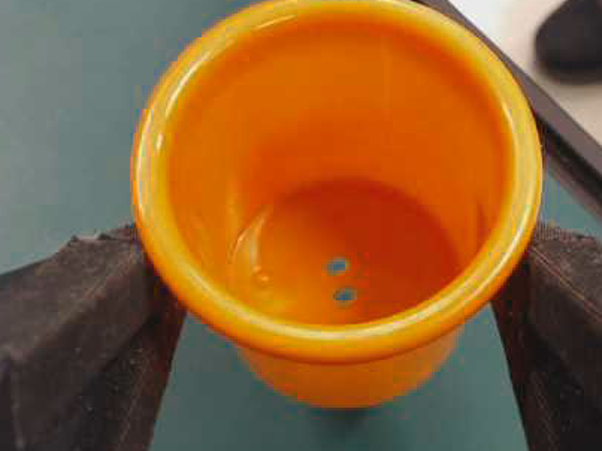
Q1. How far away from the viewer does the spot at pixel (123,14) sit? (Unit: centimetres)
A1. 24.6

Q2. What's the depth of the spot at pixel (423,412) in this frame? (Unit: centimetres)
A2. 19.8

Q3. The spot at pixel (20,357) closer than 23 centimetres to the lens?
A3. Yes.

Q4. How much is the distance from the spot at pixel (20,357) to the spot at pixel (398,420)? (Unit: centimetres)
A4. 10.9

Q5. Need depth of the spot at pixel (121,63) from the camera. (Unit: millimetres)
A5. 238

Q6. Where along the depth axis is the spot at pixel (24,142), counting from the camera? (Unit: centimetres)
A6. 22.9

